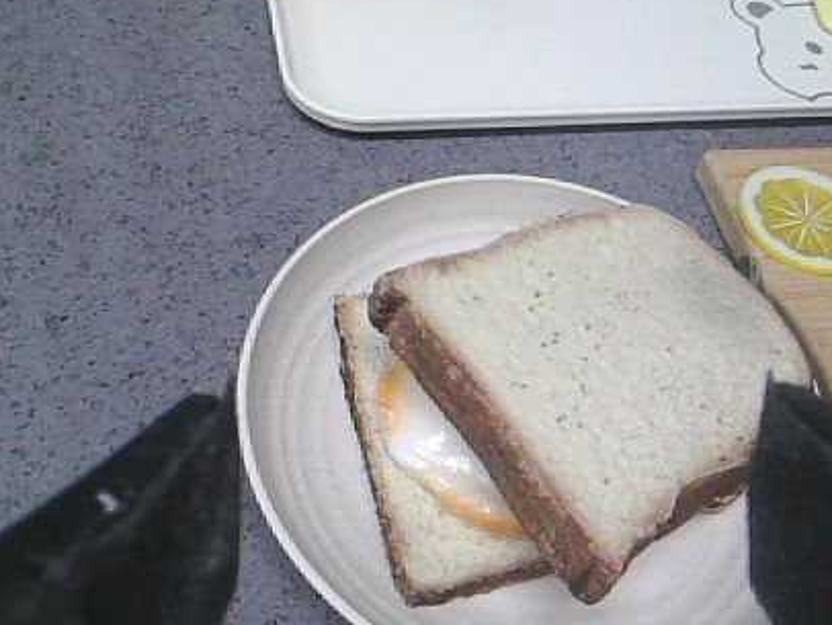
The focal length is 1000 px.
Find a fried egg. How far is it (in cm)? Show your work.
Position in the image: (423, 443)
Edges: (379, 386), (492, 532)
Size in the image = √((492 − 379)² + (532 − 386)²) = 185 px
Actual size ≈ 5.7 cm
Distance from the camera = focal length × actual size ÷ size in the image = 1000 × 5.7 ÷ 185 = 30.8 cm
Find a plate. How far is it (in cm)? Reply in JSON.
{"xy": [679, 621], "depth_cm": 31.1}
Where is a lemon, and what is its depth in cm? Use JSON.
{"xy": [798, 212], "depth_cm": 42.9}
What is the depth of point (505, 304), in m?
0.315
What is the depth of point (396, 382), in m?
0.322
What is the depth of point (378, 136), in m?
0.437
